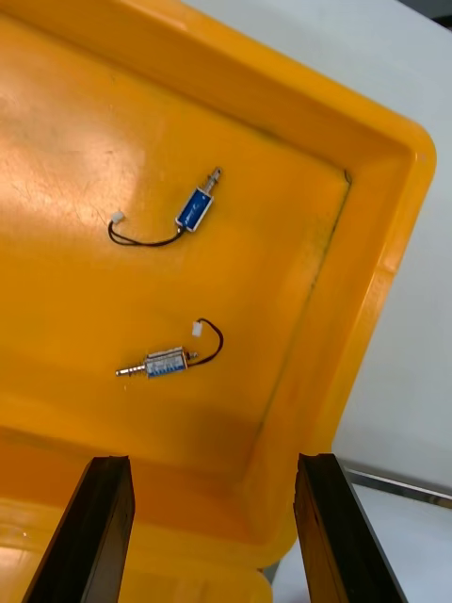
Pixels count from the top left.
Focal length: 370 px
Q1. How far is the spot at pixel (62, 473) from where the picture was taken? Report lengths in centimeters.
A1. Somewhere near 24.5cm.

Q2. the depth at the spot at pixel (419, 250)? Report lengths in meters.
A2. Approximately 0.317m.

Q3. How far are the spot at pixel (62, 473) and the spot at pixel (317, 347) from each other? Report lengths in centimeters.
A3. Straight line: 19.5cm.

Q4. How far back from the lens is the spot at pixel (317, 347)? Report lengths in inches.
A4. Its depth is about 10.5in.

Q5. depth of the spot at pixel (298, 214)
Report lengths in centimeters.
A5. 29.1cm, roughly.

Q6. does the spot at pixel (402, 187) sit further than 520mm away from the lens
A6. no

